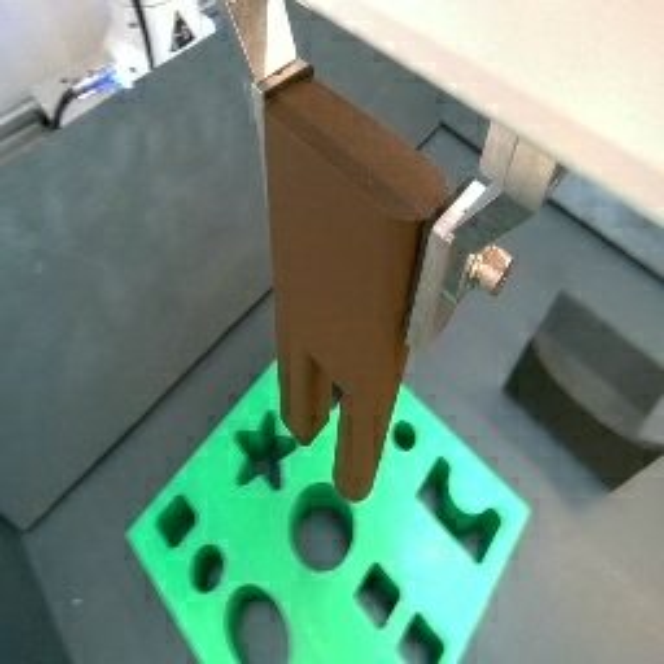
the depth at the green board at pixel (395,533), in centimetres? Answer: 32.7 cm from the camera.
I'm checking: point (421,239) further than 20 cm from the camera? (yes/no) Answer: no
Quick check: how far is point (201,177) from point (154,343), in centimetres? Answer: About 14.2 cm.
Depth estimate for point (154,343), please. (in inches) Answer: Around 16.6 in.
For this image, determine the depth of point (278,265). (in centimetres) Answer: Close to 17.2 cm.
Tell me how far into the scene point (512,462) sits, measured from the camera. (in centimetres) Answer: Close to 40.3 cm.
